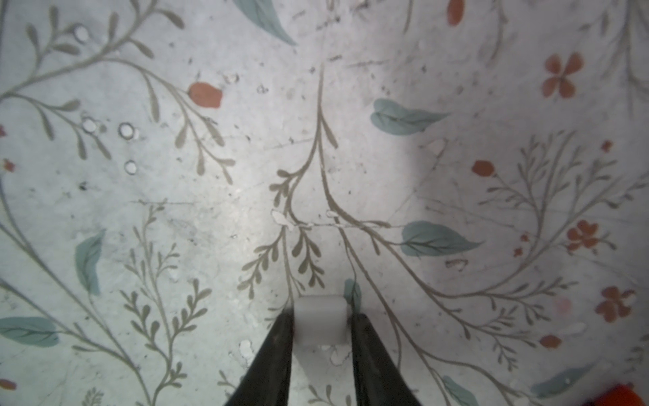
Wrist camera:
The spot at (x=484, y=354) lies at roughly 10 cm from the camera.
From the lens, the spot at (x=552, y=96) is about 8 cm away.
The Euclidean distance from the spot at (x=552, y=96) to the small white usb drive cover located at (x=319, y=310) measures 11 cm.
